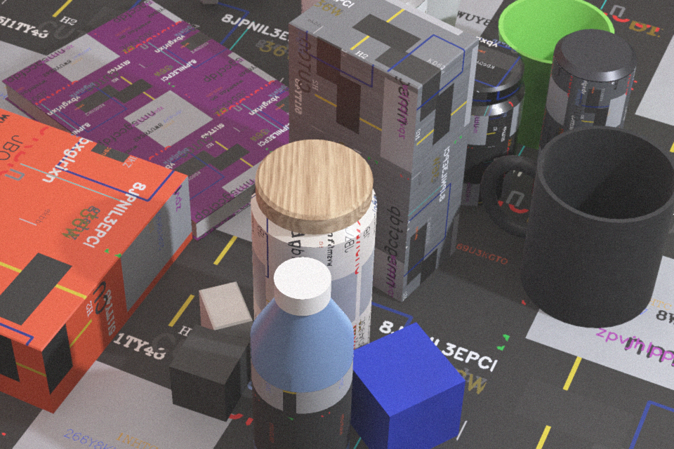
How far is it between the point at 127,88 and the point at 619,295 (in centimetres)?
39.5

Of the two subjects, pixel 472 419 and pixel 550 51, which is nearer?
pixel 472 419

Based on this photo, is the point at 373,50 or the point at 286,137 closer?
the point at 373,50

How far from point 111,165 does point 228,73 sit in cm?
17.0

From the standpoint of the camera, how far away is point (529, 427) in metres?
0.875

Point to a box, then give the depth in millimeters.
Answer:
(392, 117), 845 millimeters

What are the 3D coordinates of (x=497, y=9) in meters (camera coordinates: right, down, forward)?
(0.131, -0.175, 1.175)

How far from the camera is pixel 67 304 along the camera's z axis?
858 mm

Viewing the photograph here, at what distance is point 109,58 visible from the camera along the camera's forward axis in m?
1.091

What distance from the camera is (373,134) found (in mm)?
865

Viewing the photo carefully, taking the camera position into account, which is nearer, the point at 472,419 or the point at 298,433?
the point at 298,433

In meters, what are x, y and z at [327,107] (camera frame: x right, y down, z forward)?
(-0.006, -0.071, 0.879)

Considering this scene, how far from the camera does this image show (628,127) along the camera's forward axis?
3.524 ft

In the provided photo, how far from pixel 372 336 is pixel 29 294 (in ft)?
0.713

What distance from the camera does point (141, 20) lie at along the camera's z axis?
112.5cm

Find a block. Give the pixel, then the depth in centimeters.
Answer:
(225,311), 88.8 centimeters

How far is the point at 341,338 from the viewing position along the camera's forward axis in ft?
2.538

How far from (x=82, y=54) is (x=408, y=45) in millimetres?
344

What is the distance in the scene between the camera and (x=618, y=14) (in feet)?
3.850
